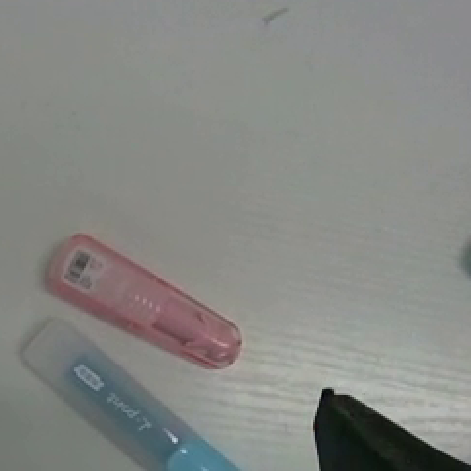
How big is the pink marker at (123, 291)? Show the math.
Physical size ≈ 8.5 cm
Endpoints: (53, 256), (239, 349)
Size in pixels = √((239 - 53)² + (349 - 256)²) = 208 px
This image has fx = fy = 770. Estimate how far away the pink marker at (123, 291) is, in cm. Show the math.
Distance from the camera = focal length × physical size / size in pixels = 770 × 8.5 / 208 = 31.5 cm
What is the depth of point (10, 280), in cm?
32.4
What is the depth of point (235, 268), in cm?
33.0
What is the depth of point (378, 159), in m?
0.339
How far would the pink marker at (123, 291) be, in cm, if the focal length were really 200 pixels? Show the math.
Distance from the camera = focal length × physical size / size in pixels = 200 × 8.5 / 208 = 8.2 cm
